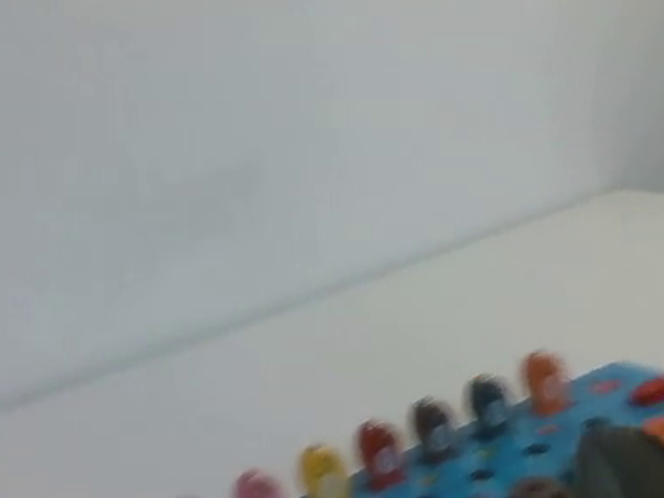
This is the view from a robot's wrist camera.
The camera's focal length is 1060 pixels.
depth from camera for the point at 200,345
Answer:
The depth is 89.0 cm.
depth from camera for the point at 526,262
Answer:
The depth is 95.4 cm.
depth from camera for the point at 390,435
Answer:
The depth is 58.3 cm.
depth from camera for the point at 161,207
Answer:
The depth is 86.5 cm.
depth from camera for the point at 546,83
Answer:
The depth is 109.5 cm.
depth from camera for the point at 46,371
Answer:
The depth is 82.8 cm.
